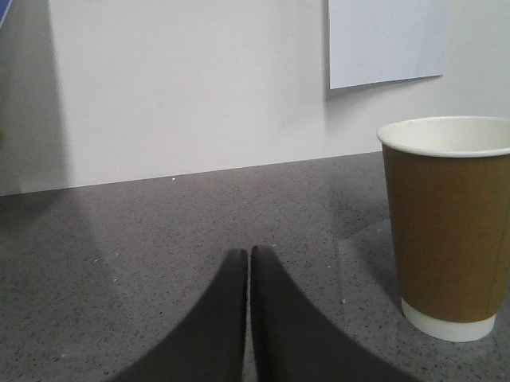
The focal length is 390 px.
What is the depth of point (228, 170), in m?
0.634
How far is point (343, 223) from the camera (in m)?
0.422
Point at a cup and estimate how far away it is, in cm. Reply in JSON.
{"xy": [447, 163], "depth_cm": 20.7}
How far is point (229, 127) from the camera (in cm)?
64.1
